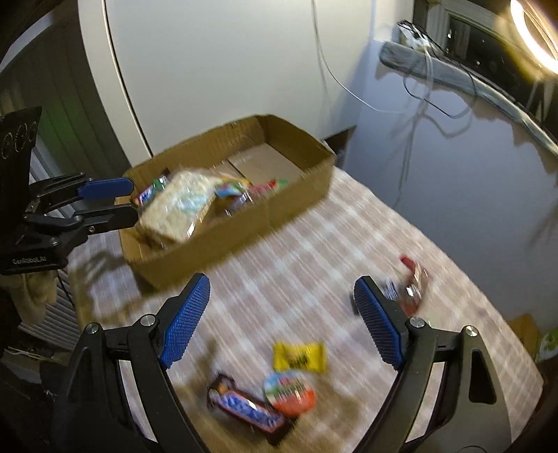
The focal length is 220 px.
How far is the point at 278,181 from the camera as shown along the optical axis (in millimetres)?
294

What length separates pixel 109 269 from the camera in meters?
0.219

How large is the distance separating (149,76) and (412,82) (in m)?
0.610

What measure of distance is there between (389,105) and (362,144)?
196 millimetres

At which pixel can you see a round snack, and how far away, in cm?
(289, 392), 13.5 cm

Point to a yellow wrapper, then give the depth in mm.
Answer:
[299,356], 163 mm

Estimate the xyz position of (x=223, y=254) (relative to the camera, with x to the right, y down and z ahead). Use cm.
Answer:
(-6.3, 3.7, 23.1)

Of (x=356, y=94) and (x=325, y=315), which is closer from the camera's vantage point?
(x=325, y=315)

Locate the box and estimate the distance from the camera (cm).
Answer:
[243,223], 21.0 cm

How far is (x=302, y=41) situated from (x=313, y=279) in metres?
0.457

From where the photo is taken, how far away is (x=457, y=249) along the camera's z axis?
53.4 cm

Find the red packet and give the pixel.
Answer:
[412, 282]

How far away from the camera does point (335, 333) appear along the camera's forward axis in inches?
7.15

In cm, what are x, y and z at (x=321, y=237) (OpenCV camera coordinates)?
(4.8, 2.0, 24.8)

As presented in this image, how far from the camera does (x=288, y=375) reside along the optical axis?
0.159m

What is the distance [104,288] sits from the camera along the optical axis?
20.2cm

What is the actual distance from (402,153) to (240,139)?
52.0 centimetres

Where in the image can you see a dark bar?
(247, 411)

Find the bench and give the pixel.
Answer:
(314, 251)

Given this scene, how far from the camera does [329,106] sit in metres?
0.527

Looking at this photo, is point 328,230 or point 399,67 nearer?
point 328,230

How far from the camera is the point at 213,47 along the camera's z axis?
0.254m

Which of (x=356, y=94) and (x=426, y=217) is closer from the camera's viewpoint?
(x=356, y=94)
